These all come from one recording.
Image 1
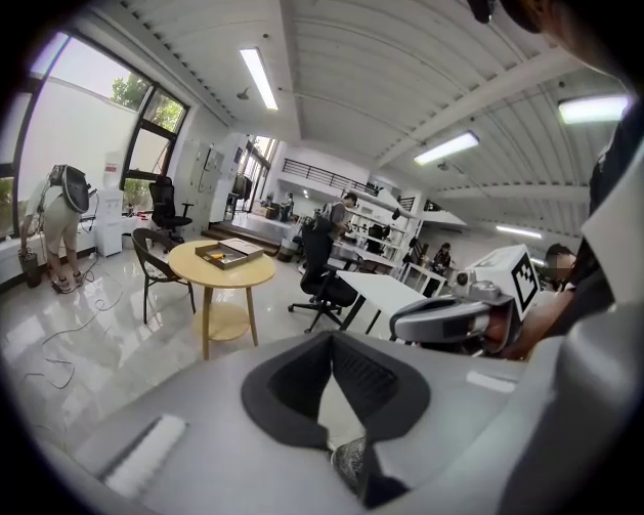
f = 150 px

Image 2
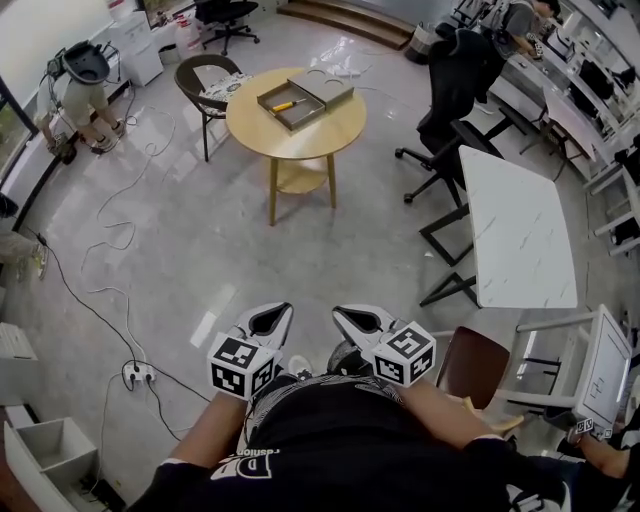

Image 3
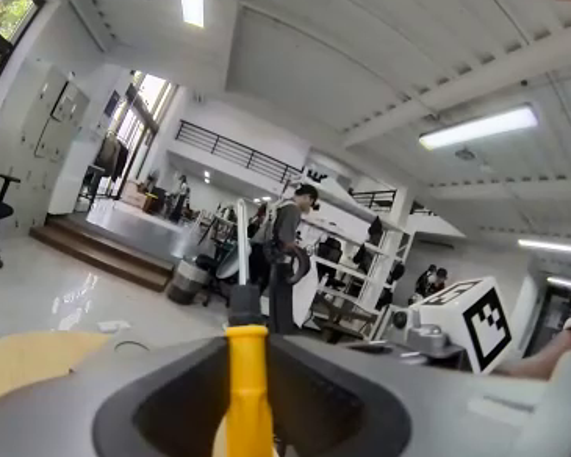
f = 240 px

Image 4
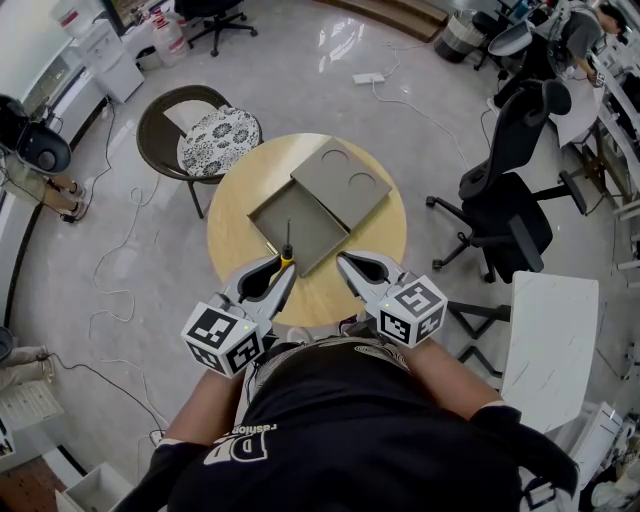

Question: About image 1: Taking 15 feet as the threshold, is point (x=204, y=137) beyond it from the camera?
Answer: no

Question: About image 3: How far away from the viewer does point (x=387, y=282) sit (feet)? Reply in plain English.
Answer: From the look of it, point (x=387, y=282) is 12.1 feet from the camera.

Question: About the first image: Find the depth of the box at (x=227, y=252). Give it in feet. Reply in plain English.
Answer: In camera coordinates, the box at (x=227, y=252) has a depth of 2.8 feet.

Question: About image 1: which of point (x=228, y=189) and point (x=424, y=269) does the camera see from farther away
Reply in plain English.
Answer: Of the pair point (x=228, y=189) and point (x=424, y=269), the one farther out is point (x=228, y=189).

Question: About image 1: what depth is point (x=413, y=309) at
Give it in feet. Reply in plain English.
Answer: The camera depth at point (x=413, y=309) is 0.5 feet.

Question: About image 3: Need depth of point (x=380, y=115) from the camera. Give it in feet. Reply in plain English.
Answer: The depth of point (x=380, y=115) is 8.8 feet.

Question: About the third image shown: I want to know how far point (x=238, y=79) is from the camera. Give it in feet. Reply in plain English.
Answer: The camera depth at point (x=238, y=79) is 9.3 feet.

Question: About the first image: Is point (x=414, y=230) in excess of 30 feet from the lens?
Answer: no

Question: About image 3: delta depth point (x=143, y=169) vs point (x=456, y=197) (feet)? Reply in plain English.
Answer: The extra depth of point (x=143, y=169) over point (x=456, y=197) is 3.7 feet.

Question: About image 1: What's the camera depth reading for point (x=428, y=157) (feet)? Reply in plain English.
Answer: The photo places point (x=428, y=157) at a depth of 6.0 feet.

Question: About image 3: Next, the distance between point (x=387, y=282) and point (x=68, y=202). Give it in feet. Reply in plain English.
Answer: From point (x=387, y=282) to point (x=68, y=202) it is 16.1 feet.

